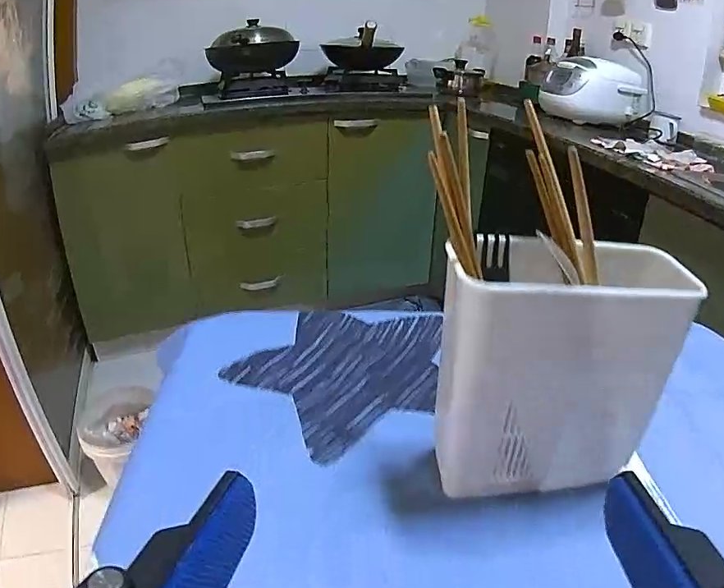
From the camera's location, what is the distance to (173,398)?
0.393 metres

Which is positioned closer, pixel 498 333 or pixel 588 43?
pixel 498 333

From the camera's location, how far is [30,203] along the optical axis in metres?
1.146

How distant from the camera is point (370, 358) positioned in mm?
442

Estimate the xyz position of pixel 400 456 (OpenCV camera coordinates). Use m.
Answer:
(0.026, 0.113, 0.339)

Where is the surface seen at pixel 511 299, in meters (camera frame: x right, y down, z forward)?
(0.069, 0.002, 0.226)

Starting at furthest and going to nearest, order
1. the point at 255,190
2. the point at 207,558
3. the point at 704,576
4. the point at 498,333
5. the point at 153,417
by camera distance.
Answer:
the point at 255,190
the point at 153,417
the point at 498,333
the point at 207,558
the point at 704,576

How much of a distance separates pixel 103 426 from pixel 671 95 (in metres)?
1.875

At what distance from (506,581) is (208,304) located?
1554 mm

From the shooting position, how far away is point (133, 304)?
5.157ft

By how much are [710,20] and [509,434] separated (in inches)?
61.38

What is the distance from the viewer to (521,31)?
5.929 ft

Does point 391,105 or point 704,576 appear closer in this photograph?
point 704,576

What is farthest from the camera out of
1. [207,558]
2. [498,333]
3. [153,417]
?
[153,417]

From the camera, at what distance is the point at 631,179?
91.0 centimetres

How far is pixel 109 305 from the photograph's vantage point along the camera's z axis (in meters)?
1.537

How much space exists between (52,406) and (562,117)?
1.638 meters

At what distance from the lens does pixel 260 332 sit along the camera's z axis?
0.482 metres

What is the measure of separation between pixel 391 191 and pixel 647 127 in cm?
87.7

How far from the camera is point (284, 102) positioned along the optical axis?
1448 millimetres

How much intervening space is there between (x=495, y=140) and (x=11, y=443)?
153.0cm

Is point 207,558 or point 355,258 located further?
point 355,258

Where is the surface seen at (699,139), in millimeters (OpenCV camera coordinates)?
(977, -494, 1208)
